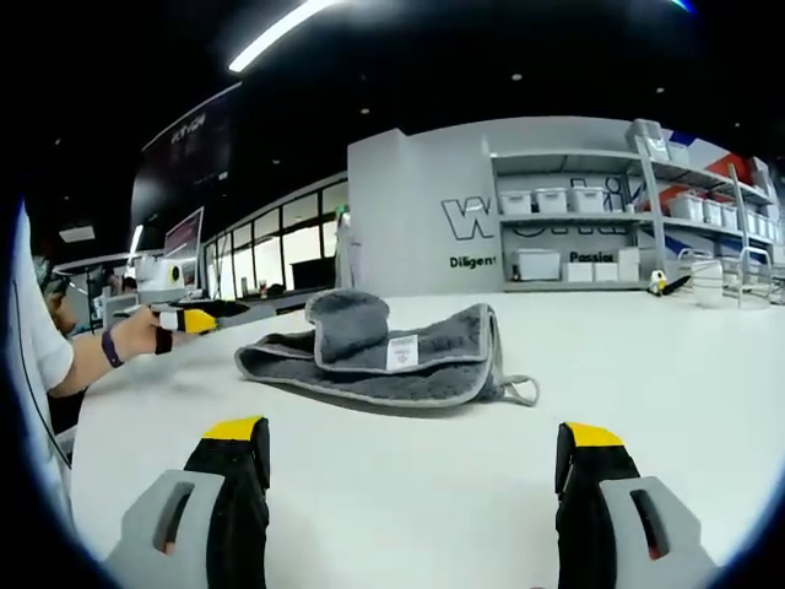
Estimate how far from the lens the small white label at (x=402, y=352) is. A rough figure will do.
10 in
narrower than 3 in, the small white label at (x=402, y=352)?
Yes
